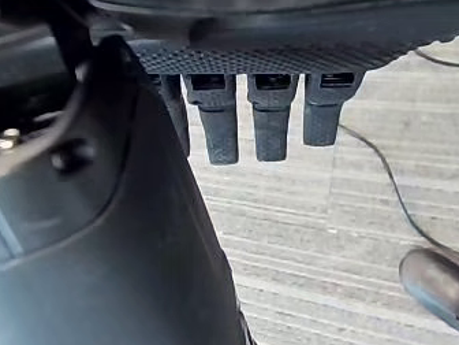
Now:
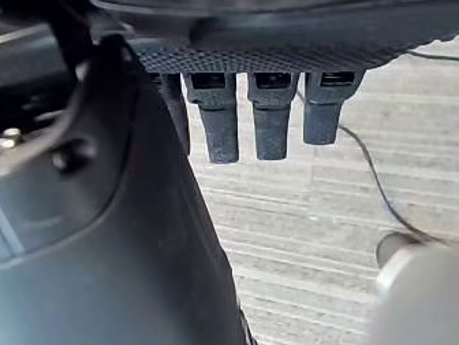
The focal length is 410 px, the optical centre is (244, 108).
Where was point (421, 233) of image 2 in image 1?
[444, 247]
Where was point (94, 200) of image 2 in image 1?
on the gripper
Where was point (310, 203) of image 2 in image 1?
[329, 215]
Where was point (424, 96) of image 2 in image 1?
[445, 106]
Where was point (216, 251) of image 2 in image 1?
on the gripper
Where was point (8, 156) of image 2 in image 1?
on the gripper
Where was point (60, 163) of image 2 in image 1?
on the gripper
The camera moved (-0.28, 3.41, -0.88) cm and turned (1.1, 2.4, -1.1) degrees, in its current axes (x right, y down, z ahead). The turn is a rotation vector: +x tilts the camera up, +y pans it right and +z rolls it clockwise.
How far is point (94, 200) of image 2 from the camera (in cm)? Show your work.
Match in image 1: it moves with the camera, so can't triangulate
Estimated depth ≈ 5.0 cm
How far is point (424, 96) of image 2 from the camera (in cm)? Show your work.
Match in image 1: (445, 106)
Lens distortion: small
Without the rotation = (445, 106) rotated by (-1.1, -2.4, 1.1) degrees = (424, 117)
Parallax in y = 117 − 96 = 21 px
Pixels from centre = 117 − 108 = 9 px
Depth = (focal length × move down − pixels from centre × move ahead) ÷ parallax = (410 × 3.41 − 9 × (-0.88)) ÷ 21 = (1398.1 − (-7.92)) ÷ 21 = 1406.02 ÷ 21 = 67.0 cm
